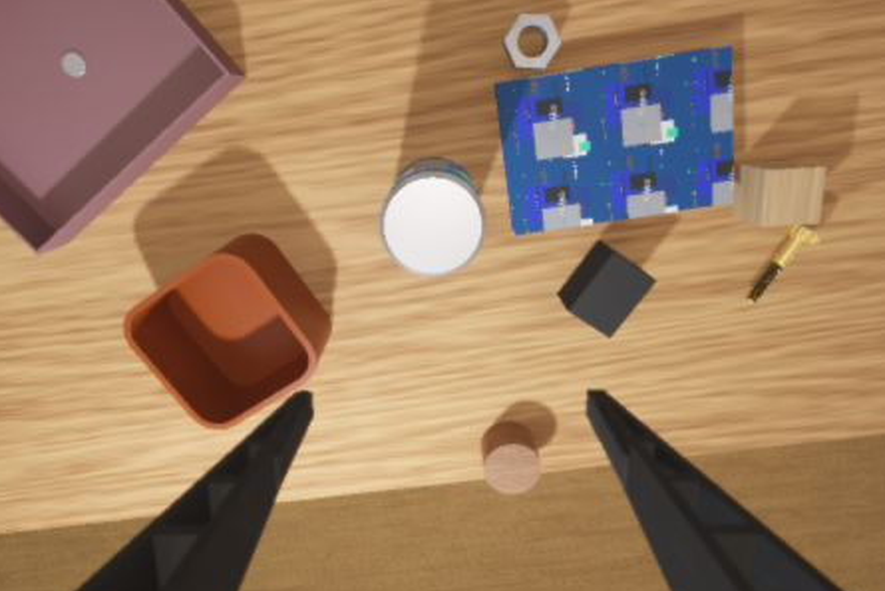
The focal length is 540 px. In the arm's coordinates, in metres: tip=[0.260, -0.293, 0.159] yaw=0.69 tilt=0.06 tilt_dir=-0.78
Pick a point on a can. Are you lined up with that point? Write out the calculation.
Can: at (432, 217)
Where the gripper would land: (442, 207)
Error right in the image ≈ -0.007 m
Error up in the image ≈ -0.006 m
Image right, in the arm's axes = (cos(yaw), sin(yaw)) = (cos(0.69), sin(0.69)) = (0.771, 0.637)
Image up, in the arm's axes = (-sin(yaw), cos(yaw)) = (-0.637, 0.771)
Move = error right × image right + error up × image up = -0.007 × (0.771, 0.637) + (-0.006) × (-0.637, 0.771) = (-0.002, -0.009) m
New position = tip + move = (0.260, -0.293) + (-0.002, -0.009) = (0.258, -0.302) m
Distance to move = √((-0.002)² + (-0.009)²) = 0.009 m
Lined up (within 0.02 m)? 0.009 < 0.02, so yes
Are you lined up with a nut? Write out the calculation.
Nut: at (547, 42)
Where the gripper would land: (442, 207)
Error right in the image ≈ 0.084 m
Error up in the image ≈ 0.112 m
Image right, in the arm's axes = (cos(yaw), sin(yaw)) = (cos(0.69), sin(0.69)) = (0.771, 0.637)
Image up, in the arm's axes = (-sin(yaw), cos(yaw)) = (-0.637, 0.771)
Move = error right × image right + error up × image up = 0.084 × (0.771, 0.637) + 0.112 × (-0.637, 0.771) = (-0.007, 0.140) m
New position = tip + move = (0.260, -0.293) + (-0.007, 0.140) = (0.253, -0.153) m
Distance to move = √((-0.007)² + 0.140²) = 0.140 m
Lined up (within 0.02 m)? 0.140 ≥ 0.02, so no
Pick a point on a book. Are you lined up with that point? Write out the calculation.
Book: at (619, 140)
Where the gripper would land: (442, 207)
Error right in the image ≈ 0.145 m
Error up in the image ≈ 0.037 m
Image right, in the arm's axes = (cos(yaw), sin(yaw)) = (cos(0.69), sin(0.69)) = (0.771, 0.637)
Image up, in the arm's axes = (-sin(yaw), cos(yaw)) = (-0.637, 0.771)
Move = error right × image right + error up × image up = 0.145 × (0.771, 0.637) + 0.037 × (-0.637, 0.771) = (0.088, 0.121) m
New position = tip + move = (0.260, -0.293) + (0.088, 0.121) = (0.348, -0.172) m
Distance to move = √(0.088² + 0.121²) = 0.150 m
Lined up (within 0.02 m)? 0.150 ≥ 0.02, so no
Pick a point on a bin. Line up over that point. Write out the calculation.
Bin: at (231, 333)
Where the gripper would land: (442, 207)
Error right in the image ≈ -0.198 m
Error up in the image ≈ -0.136 m
Image right, in the arm's axes = (cos(yaw), sin(yaw)) = (cos(0.69), sin(0.69)) = (0.771, 0.637)
Image up, in the arm's axes = (-sin(yaw), cos(yaw)) = (-0.637, 0.771)
Move = error right × image right + error up × image up = -0.198 × (0.771, 0.637) + (-0.136) × (-0.637, 0.771) = (-0.066, -0.231) m
New position = tip + move = (0.260, -0.293) + (-0.066, -0.231) = (0.194, -0.524) m
Distance to move = √((-0.066)² + (-0.231)²) = 0.240 m
Lined up to begin with (within 0.02 m)? 0.240 ≥ 0.02, so no
